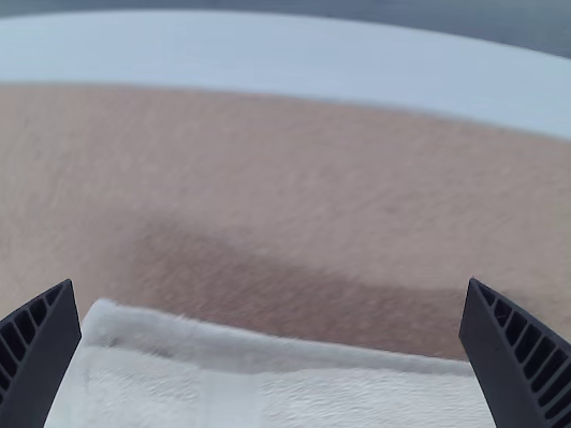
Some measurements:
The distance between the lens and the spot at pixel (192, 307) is 27.8 centimeters.
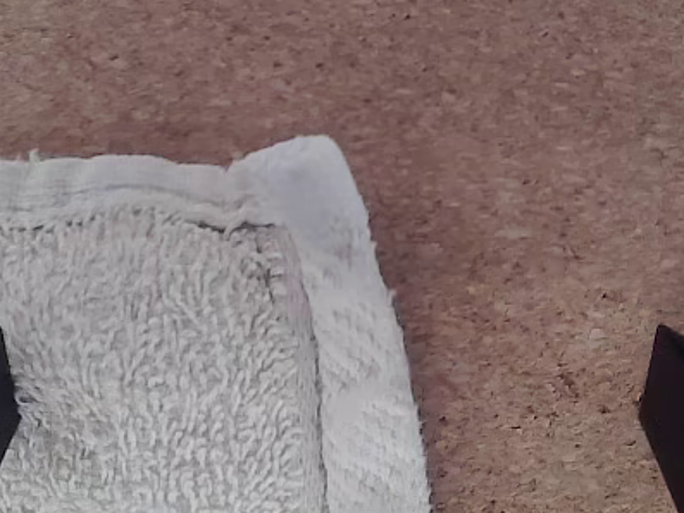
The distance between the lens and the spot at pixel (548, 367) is 12.9 centimeters.
